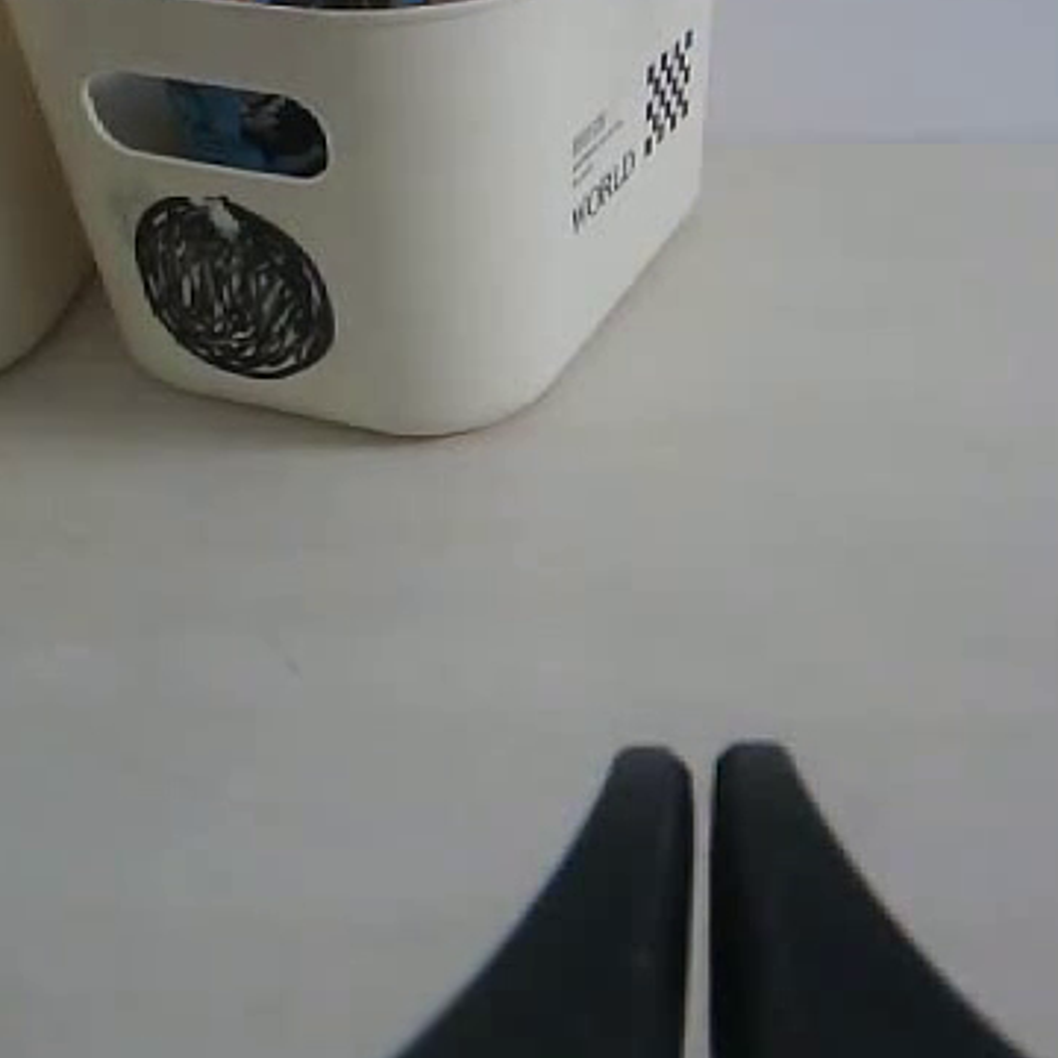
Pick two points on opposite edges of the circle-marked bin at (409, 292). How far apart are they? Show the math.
Actual span ≈ 23.0 cm
Opposite edges: (51, 124), (700, 124)
Span in pixels = 700 - 51 = 649 px
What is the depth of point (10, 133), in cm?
46.4
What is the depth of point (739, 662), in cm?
38.5
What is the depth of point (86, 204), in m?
0.45
